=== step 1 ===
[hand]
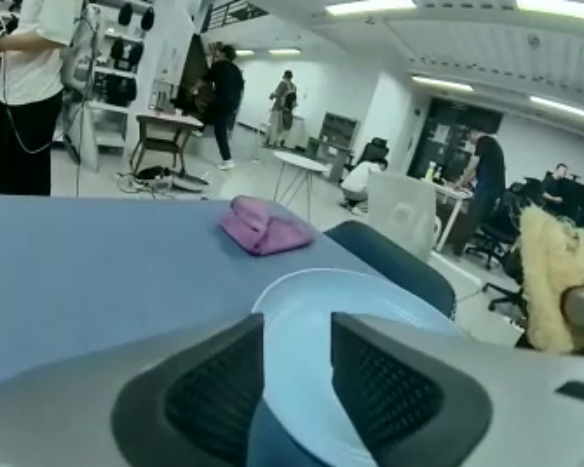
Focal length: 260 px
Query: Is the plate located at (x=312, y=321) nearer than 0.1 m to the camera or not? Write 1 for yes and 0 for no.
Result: 0
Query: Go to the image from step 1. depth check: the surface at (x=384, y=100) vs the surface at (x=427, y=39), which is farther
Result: Checking the surface at (x=384, y=100) against the surface at (x=427, y=39), the farther from the camera turns out to be the surface at (x=384, y=100).
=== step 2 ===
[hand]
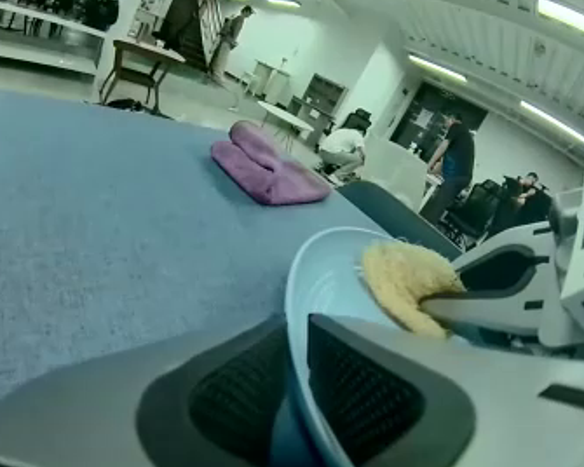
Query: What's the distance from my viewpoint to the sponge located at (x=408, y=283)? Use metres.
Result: The sponge located at (x=408, y=283) sits 0.20 m from the camera.
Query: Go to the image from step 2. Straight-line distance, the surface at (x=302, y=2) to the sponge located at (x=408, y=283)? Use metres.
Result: The surface at (x=302, y=2) and the sponge located at (x=408, y=283) sit about 5.26 m from each other.
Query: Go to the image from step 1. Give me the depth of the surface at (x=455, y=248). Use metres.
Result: The distance between the camera and the surface at (x=455, y=248) comes out to 2.72 m.
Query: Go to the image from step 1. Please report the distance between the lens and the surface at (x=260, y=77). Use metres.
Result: The range from the camera to the surface at (x=260, y=77) is 4.65 m.
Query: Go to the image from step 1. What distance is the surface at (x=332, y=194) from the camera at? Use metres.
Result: From where the picture was taken, the surface at (x=332, y=194) is about 3.66 m away.
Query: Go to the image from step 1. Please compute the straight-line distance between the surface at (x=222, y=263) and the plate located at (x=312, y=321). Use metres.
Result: The direct distance between the surface at (x=222, y=263) and the plate located at (x=312, y=321) works out to 0.14 m.
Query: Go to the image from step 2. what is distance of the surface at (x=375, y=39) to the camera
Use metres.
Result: The surface at (x=375, y=39) lies at roughly 3.18 m from the camera.
